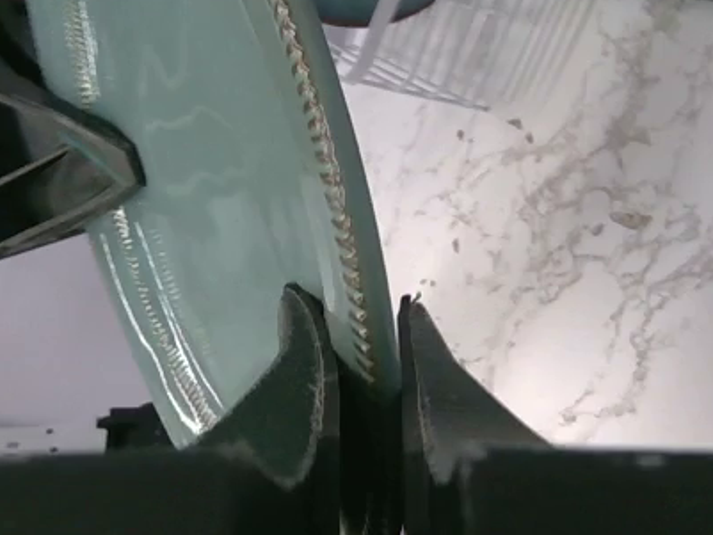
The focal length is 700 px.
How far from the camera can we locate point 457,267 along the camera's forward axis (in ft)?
1.53

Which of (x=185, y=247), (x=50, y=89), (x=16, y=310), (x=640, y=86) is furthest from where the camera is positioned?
(x=16, y=310)

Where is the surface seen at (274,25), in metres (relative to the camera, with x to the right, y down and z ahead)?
(-0.012, -0.034, 0.097)

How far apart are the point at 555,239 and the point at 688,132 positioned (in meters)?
0.10

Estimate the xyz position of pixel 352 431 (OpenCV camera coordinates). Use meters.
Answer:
(0.000, 0.019, 0.082)

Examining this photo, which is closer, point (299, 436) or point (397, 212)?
point (299, 436)

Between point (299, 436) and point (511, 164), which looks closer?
point (299, 436)

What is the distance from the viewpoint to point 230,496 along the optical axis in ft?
0.12

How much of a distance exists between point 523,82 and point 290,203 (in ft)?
1.12

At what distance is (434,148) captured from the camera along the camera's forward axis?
528mm

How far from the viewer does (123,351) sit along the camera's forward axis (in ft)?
2.96

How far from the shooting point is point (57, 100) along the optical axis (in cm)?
24.6

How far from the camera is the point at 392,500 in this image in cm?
10.9

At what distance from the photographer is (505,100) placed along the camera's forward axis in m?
0.46

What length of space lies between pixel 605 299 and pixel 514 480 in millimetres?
337

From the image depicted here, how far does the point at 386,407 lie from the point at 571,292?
0.28 meters

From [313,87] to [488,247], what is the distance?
358mm

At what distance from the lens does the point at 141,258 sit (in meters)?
0.25

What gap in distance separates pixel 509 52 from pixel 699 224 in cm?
21.0

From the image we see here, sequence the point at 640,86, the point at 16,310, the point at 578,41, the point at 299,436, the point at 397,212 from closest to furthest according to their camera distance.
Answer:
the point at 299,436 < the point at 640,86 < the point at 578,41 < the point at 397,212 < the point at 16,310

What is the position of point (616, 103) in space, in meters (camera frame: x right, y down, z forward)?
(0.142, -0.089, 0.367)

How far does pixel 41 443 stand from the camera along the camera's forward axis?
0.57 metres

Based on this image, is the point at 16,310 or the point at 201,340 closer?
the point at 201,340
